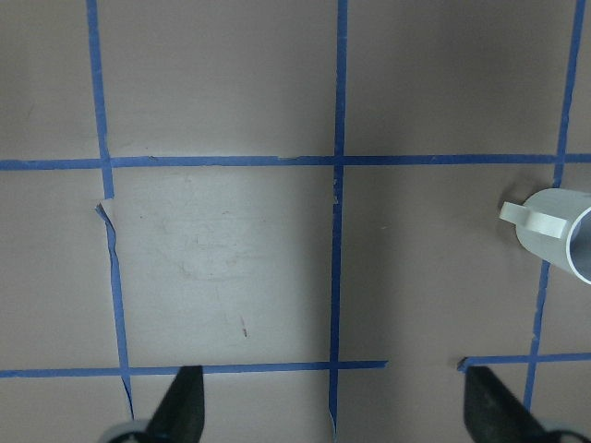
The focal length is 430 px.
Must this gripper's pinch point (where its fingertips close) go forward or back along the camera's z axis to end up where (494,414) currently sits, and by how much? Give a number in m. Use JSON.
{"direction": "back", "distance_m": 0.037}

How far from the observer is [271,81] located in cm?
43.3

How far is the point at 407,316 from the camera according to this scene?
49.5cm

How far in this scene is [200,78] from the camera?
0.429 m

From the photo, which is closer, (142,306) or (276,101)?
(276,101)

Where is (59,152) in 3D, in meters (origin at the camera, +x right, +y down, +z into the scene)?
(-0.246, -0.070, 0.437)

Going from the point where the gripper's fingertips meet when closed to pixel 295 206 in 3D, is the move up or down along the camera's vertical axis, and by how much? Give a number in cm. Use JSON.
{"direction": "up", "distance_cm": 7.4}

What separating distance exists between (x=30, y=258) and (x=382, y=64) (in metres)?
0.426

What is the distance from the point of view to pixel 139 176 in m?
0.447

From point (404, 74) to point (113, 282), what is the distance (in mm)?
383

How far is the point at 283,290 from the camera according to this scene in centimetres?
48.1

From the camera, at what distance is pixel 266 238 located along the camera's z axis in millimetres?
467

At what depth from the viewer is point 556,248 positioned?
402 millimetres

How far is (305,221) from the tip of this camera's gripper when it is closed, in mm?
310

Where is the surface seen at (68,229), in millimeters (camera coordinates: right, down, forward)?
(-246, 9, 455)

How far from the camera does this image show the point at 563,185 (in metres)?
0.471

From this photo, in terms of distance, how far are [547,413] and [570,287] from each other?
16.7 centimetres

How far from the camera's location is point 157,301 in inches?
18.77

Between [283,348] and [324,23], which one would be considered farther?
[283,348]

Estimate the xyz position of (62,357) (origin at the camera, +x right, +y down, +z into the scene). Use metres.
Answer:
(-0.271, 0.156, 0.486)

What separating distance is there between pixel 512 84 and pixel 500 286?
0.735ft

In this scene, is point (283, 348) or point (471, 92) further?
point (283, 348)

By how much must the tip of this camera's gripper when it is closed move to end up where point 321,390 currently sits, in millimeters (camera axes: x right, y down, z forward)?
(15, 145, 350)

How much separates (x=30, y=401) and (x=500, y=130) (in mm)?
612

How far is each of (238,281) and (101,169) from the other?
0.187 m
